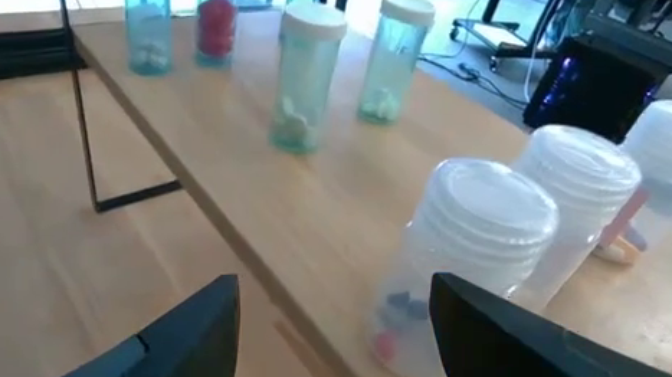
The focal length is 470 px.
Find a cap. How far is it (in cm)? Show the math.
Pixel: (406, 7)
Opposite edges: (381, 2), (434, 15)
Size in pixels = √((434 - 381)² + (15 - 2)²) = 55 px
Physical size ≈ 2.5 cm
Distance = focal length · physical size / size in pixels = 470 · 2.5 / 55 = 21.4 cm
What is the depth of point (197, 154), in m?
0.205
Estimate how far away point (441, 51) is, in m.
3.187
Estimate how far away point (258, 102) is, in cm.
24.9
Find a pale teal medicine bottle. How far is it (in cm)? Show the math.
Pixel: (143, 66)
Opposite edges: (125, 14), (170, 14)
Size in pixels = 170 - 125 = 45 px
Physical size ≈ 2.2 cm
Distance = focal length · physical size / size in pixels = 470 · 2.2 / 45 = 23.0 cm
